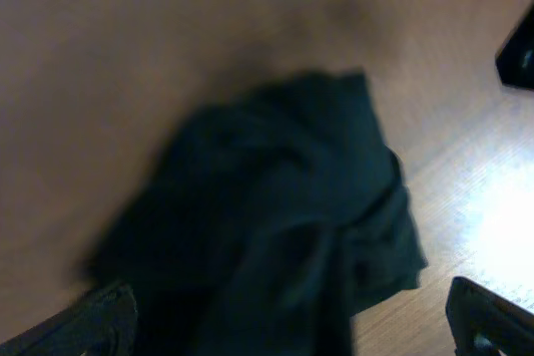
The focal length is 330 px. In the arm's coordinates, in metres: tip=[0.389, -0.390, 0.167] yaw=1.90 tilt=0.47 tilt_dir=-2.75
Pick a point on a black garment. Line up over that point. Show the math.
Black garment: pixel (260, 244)
Where the gripper would land: (298, 234)
Gap right in the picture ≈ -0.026 m
Gap up in the picture ≈ -0.008 m
Picture right, in the arm's axes = (cos(yaw), sin(yaw)) = (cos(1.90), sin(1.90)) = (-0.323, 0.946)
Picture up, in the arm's axes = (-sin(yaw), cos(yaw)) = (-0.946, -0.323)
Move = gap right × picture right + gap up × picture up = -0.026 × (-0.323, 0.946) + (-0.008) × (-0.946, -0.323) = (0.016, -0.022) m
Goal = tip + move = (0.389, -0.390) + (0.016, -0.022) = (0.405, -0.412) m
Length of the move = √(0.016² + (-0.022)²) = 0.027 m
Lined up before the move (within 0.02 m)? 0.027 ≥ 0.02, so no
